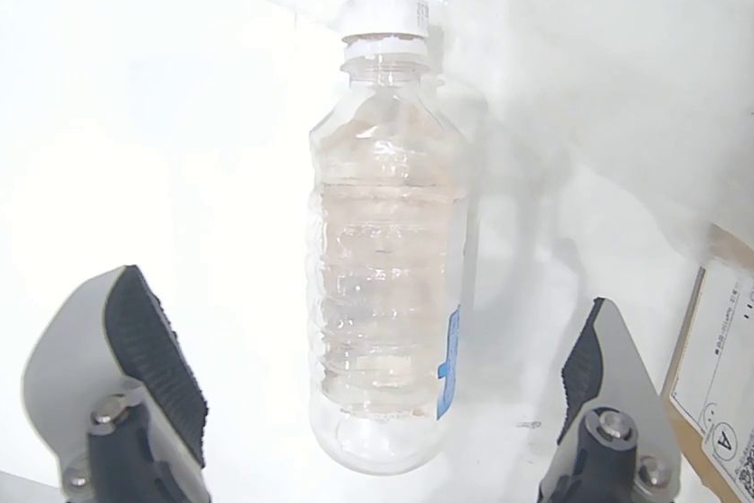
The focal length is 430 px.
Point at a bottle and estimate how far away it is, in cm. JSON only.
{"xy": [390, 199], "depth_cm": 14.2}
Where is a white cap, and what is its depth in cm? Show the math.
Position in the image: (377, 23)
Edges: (340, 27), (427, 23)
Size in pixels = sqrt((427 - 340)^2 + (27 - 23)^2) = 87 px
Real size ≈ 2.7 cm
Distance from the camera = focal length * real size / size in pixels = 430 * 2.7 / 87 = 13.3 cm
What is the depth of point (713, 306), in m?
0.182
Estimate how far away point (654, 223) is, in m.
0.189
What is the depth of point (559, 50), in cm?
17.0
